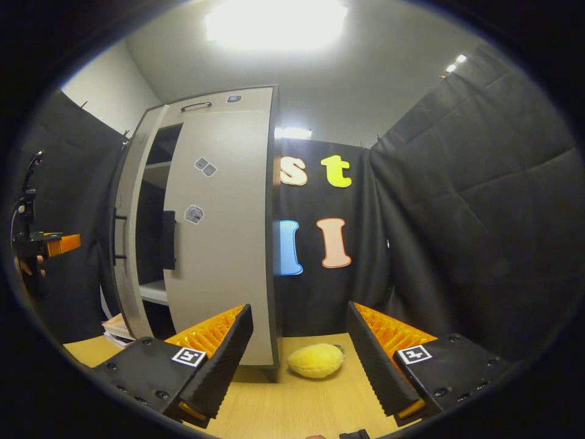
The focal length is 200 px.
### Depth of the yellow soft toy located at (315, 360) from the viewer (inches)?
18.9 inches

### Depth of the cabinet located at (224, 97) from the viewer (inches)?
21.4 inches

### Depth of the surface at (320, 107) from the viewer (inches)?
67.6 inches

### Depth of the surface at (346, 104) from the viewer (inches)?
66.8 inches

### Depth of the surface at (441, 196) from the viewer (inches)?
24.9 inches

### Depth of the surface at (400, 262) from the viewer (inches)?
35.0 inches

